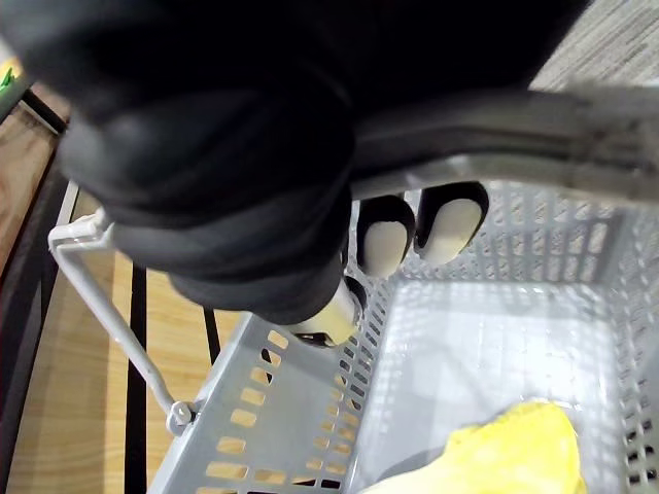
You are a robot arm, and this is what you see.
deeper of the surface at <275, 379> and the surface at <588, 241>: the surface at <588, 241>
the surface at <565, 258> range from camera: 28.3 cm
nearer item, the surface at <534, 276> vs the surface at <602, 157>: the surface at <602, 157>
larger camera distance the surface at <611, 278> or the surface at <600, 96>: the surface at <611, 278>
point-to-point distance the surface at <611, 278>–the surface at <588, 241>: 4.6 cm
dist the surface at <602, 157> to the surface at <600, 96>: 1.5 cm
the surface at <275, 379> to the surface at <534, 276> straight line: 27.3 cm
